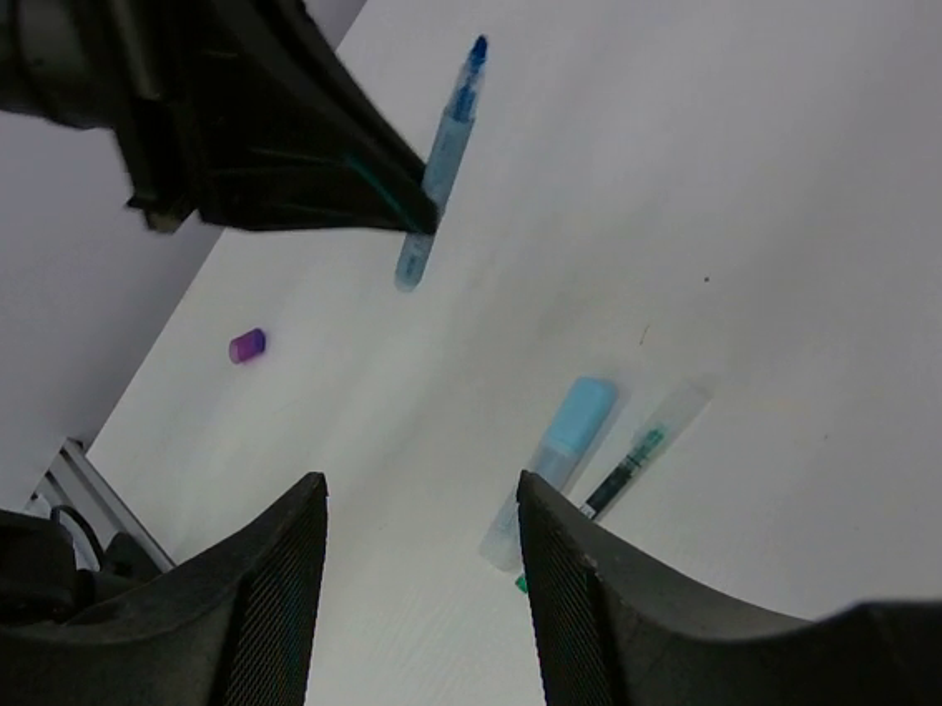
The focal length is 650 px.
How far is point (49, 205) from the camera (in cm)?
65.1
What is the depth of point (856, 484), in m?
0.28
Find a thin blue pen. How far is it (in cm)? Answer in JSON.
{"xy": [459, 115], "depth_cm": 20.8}
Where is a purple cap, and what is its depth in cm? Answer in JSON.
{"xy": [245, 348], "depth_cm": 58.3}
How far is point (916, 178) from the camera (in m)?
0.32
